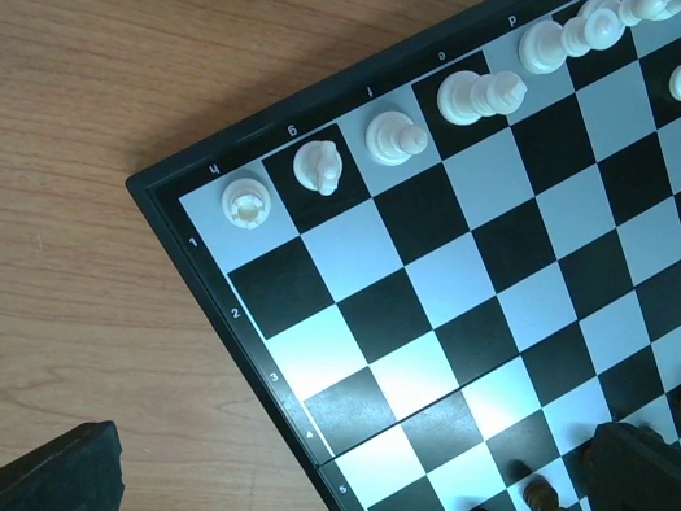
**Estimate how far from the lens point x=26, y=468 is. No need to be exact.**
~3 in

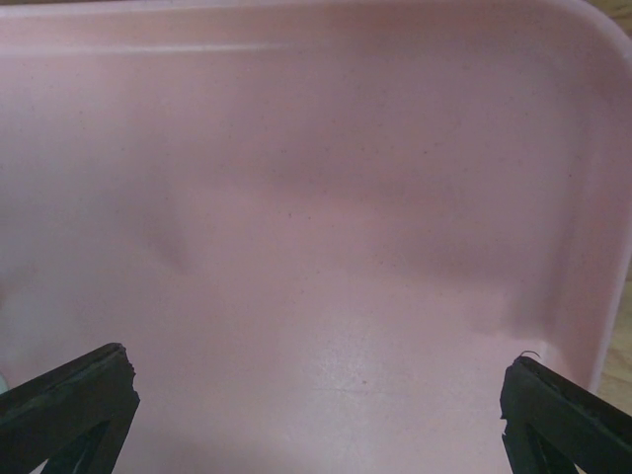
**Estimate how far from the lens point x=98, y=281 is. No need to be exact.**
~5 in

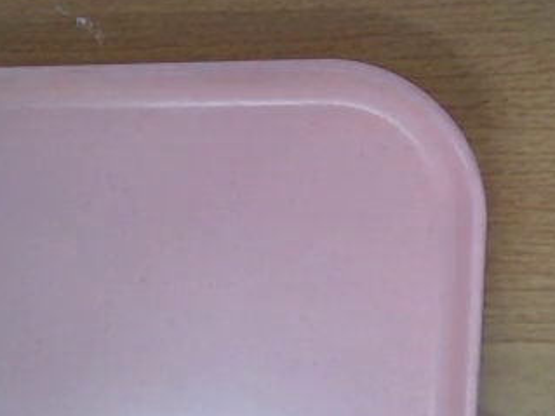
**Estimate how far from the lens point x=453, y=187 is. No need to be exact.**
~6 in

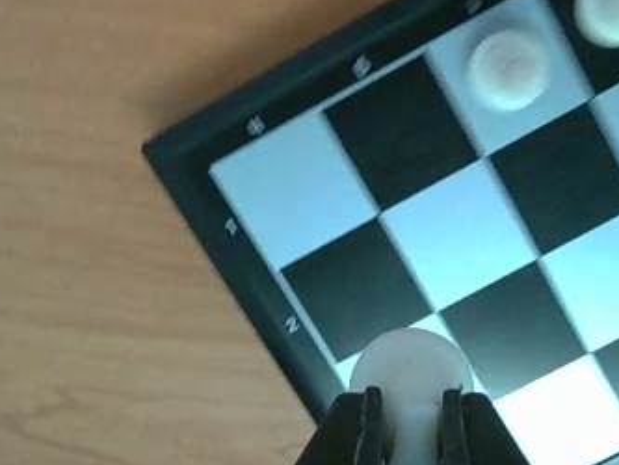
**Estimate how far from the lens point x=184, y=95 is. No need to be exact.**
~8 in

